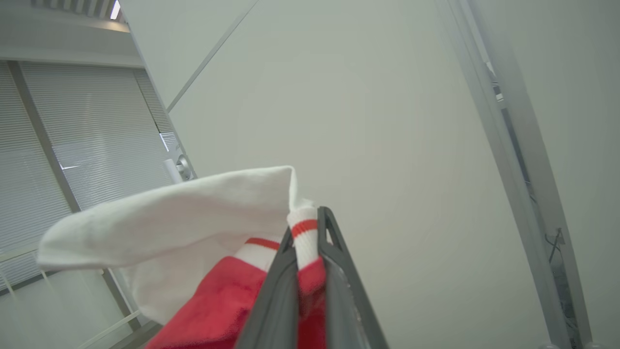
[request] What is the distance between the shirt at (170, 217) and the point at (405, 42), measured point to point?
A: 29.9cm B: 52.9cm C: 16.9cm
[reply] B
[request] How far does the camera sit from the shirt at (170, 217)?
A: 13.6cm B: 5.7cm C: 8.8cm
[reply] A
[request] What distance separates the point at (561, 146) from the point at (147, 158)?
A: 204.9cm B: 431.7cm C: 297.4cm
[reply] C
